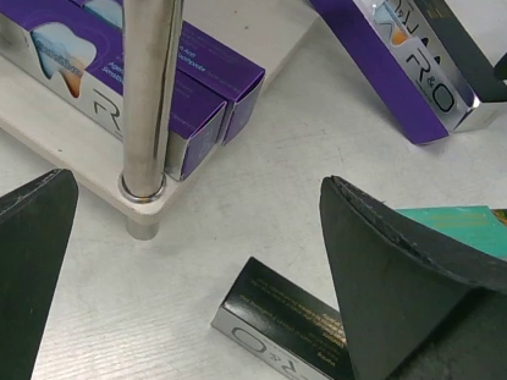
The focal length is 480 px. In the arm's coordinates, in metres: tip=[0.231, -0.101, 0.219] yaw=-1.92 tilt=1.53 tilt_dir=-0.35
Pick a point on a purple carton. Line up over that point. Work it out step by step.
Purple carton: at (64, 45)
Spot straight below the gripper: (160, 344)
Offset right in the picture: about -0.079 m
Offset up in the picture: about 0.149 m
Picture right, in the arm's axes = (cos(yaw), sin(yaw)) = (cos(-1.92), sin(-1.92)) = (-0.342, -0.940)
Picture up, in the arm's axes = (-sin(yaw), cos(yaw)) = (0.940, -0.342)
Move = offset right * picture right + offset up * picture up = -0.079 * (-0.342, -0.940) + 0.149 * (0.940, -0.342) = (0.167, 0.023) m
New position = tip + move = (0.231, -0.101) + (0.167, 0.023) = (0.398, -0.078) m
Distance to move = sqrt(0.167^2 + 0.023^2) = 0.169 m
Lined up before the move (within 0.02 m)? 0.169 >= 0.02, so no
